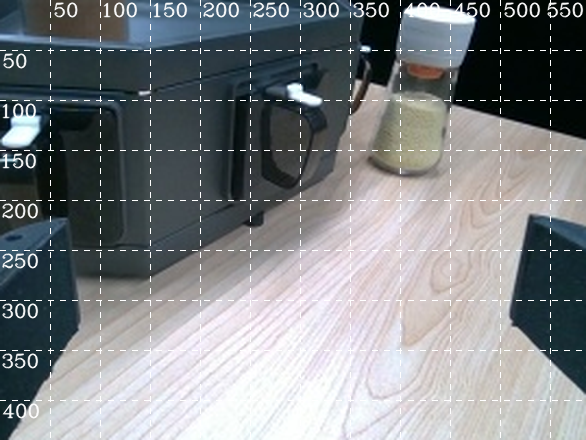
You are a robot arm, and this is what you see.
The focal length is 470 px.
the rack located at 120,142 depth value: 24.7 cm
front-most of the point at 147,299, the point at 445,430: the point at 445,430
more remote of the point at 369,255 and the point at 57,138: the point at 369,255
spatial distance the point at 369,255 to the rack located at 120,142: 19.0 cm
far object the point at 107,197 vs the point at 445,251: the point at 445,251
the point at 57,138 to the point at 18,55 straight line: 4.4 cm
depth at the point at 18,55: 21.9 cm
